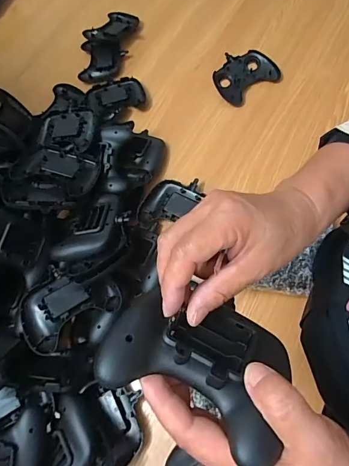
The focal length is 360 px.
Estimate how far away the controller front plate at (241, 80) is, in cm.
73.1
